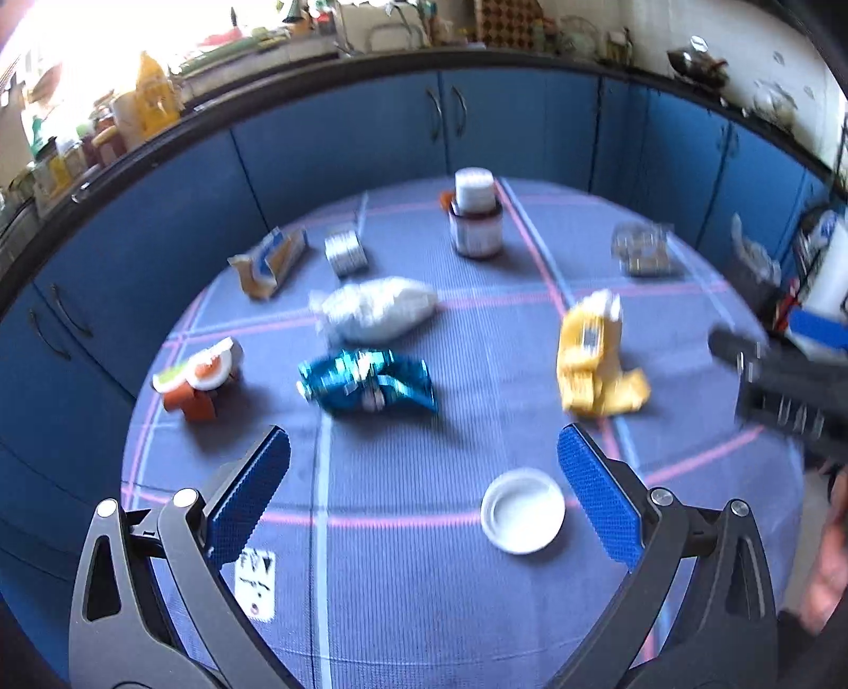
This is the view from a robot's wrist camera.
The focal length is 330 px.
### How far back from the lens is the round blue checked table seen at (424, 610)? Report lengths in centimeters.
Maybe 11.6cm.

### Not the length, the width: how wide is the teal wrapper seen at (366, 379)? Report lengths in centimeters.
3.6cm

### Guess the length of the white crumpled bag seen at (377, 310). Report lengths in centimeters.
Looks like 8.3cm.

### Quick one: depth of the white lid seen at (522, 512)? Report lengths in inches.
5.6in from the camera.

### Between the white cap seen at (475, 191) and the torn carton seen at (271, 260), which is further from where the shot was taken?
That's the torn carton.

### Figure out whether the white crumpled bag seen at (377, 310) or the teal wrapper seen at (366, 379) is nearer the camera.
Going with the teal wrapper.

